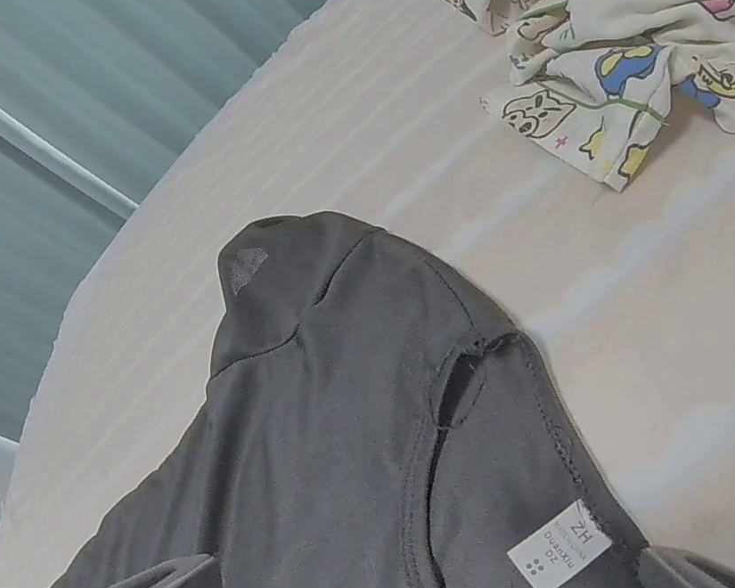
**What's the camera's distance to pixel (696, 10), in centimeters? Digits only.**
16.5

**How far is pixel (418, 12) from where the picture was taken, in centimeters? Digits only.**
52.1

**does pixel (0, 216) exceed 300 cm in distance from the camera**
No

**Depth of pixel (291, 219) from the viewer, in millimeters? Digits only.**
346

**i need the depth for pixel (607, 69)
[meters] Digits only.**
0.190

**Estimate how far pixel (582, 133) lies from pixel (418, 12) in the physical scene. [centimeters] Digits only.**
39.8

